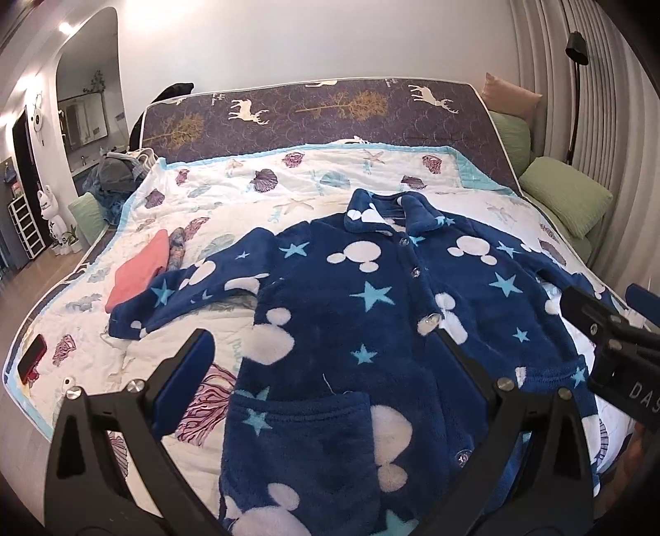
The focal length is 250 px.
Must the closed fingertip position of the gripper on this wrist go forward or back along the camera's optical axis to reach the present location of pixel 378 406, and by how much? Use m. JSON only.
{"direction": "forward", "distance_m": 0.070}

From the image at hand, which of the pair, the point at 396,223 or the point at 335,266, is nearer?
the point at 335,266

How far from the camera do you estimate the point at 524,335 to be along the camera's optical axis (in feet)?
0.739

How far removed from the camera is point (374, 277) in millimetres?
342

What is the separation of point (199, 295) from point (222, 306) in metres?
0.043

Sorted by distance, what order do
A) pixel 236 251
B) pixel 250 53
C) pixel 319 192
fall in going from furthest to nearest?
1. pixel 250 53
2. pixel 319 192
3. pixel 236 251

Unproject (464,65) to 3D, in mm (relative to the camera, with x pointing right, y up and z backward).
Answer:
(861, 1161, -987)

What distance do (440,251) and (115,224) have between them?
4.097ft

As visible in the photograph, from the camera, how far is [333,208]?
0.575 meters

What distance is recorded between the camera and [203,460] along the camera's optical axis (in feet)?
0.544

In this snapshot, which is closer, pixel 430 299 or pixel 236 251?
pixel 430 299

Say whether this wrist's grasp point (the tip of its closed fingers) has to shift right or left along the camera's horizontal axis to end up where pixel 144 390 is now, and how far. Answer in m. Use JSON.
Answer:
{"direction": "left", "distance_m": 0.057}

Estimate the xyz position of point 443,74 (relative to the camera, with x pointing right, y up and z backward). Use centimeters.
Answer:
(71.7, 108.4, -105.2)

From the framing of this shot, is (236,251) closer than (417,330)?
No

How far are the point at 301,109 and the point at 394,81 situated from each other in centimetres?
53.5

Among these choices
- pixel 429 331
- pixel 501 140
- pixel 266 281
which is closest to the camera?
pixel 429 331

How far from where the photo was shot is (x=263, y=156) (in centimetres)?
97.1

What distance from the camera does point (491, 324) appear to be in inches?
9.90

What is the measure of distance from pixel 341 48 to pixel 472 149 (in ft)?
2.936

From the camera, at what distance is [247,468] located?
14.5cm

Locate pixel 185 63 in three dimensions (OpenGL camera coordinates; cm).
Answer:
(-83.6, 123.0, -105.3)

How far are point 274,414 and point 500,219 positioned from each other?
649 mm

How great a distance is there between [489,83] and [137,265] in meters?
1.728

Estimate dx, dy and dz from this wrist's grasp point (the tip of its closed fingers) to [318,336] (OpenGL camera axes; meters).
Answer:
(-0.001, -0.047, -0.138)

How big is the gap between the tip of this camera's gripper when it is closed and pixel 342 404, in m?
0.109

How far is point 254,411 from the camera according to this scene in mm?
188

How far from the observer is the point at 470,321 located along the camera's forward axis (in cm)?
26.2
